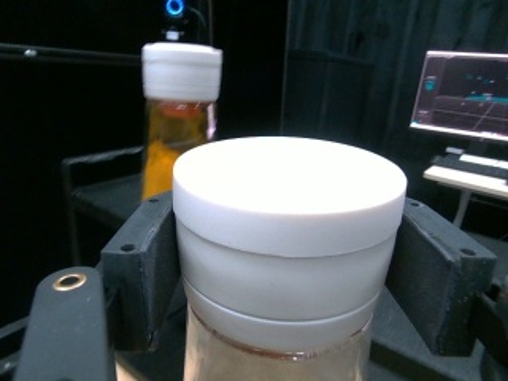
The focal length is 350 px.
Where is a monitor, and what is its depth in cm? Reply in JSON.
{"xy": [500, 99], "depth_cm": 138.8}
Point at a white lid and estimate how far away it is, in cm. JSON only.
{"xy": [180, 65], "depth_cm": 22.7}
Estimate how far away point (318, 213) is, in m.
0.06
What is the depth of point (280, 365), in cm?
7.8
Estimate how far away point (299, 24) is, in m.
2.11
